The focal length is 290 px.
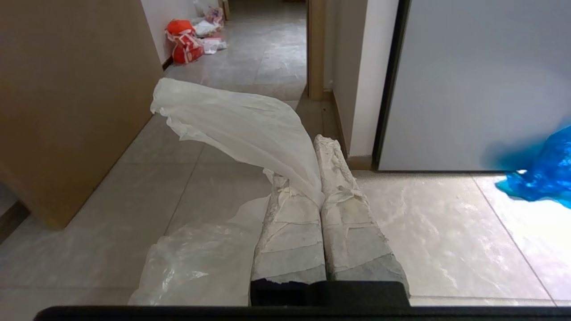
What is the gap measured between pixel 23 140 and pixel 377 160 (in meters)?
1.257

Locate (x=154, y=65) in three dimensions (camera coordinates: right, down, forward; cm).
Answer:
(-82.0, -61.1, 179.8)

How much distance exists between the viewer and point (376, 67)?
38.97 inches

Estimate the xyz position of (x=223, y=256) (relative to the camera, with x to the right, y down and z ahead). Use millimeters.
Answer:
(-206, 307, 951)

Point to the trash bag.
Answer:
(241,125)

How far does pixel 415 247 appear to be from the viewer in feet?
3.148

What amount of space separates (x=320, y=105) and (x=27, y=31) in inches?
51.56

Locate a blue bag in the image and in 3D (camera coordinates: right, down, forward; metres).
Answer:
(541, 175), at (0.983, 0.048, 1.102)

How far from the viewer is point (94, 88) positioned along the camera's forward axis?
124.4cm

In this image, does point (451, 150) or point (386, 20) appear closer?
point (386, 20)

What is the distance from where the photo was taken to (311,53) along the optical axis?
5.262ft

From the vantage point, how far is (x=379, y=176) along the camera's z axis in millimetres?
1233

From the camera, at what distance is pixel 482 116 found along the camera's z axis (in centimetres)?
104.2

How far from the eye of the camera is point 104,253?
3.266 feet

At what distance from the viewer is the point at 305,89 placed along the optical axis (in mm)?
1907

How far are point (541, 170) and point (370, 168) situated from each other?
2.091 feet

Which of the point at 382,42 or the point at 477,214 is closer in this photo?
the point at 382,42

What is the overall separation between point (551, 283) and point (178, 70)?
2.404 metres

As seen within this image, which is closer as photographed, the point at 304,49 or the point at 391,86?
the point at 391,86
